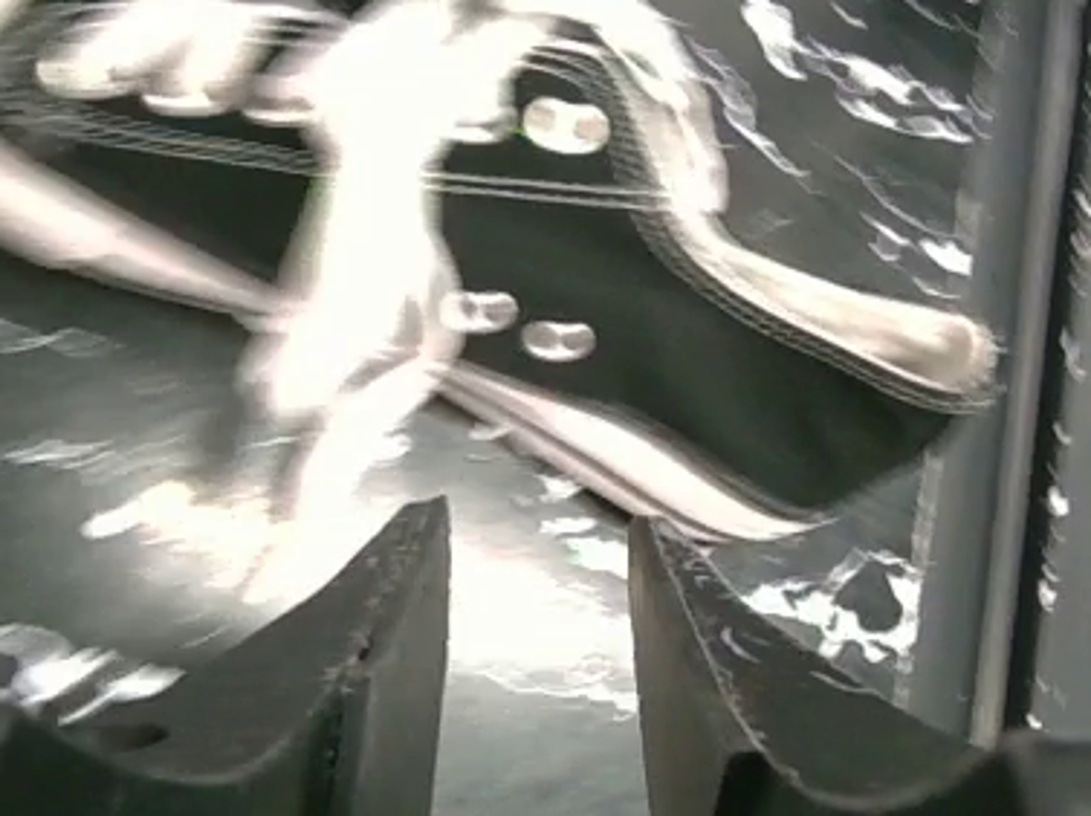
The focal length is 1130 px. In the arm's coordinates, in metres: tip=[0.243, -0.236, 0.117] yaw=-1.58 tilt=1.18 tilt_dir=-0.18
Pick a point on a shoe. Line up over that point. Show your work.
Shoe: at (102, 41)
Spot straight below the gripper: (362, 605)
Offset right in the picture ≈ -0.064 m
Offset up in the picture ≈ 0.090 m
Picture right, in the arm's axes = (cos(yaw), sin(yaw)) = (cos(-1.58), sin(-1.58)) = (-0.009, -1.000)
Picture up, in the arm's axes = (-sin(yaw), cos(yaw)) = (1.000, -0.009)
Move = offset right · picture right + offset up · picture up = -0.064 · (-0.009, -1.000) + 0.090 · (1.000, -0.009) = (0.091, 0.063) m
Goal = tip + move = (0.243, -0.236) + (0.091, 0.063) = (0.334, -0.173) m
Length of the move = √(0.091² + 0.063²) = 0.111 m
Lined up before moving (within 0.02 m)? 0.111 ≥ 0.02, so no
